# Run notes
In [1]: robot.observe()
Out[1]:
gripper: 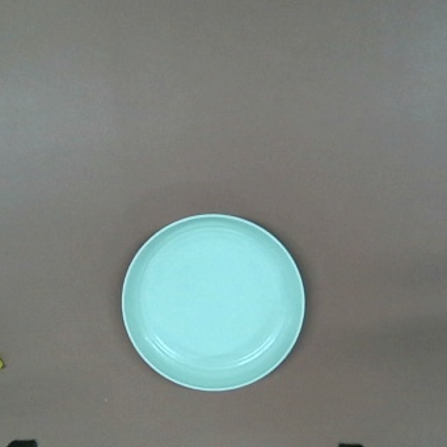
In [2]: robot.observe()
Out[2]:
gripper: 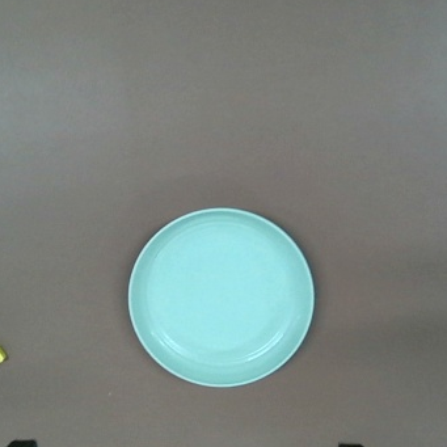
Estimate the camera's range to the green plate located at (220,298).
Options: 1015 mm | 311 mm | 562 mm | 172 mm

562 mm

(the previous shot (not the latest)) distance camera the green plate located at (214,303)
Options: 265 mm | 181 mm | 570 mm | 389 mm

570 mm

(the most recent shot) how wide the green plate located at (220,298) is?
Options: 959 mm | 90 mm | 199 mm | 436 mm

199 mm

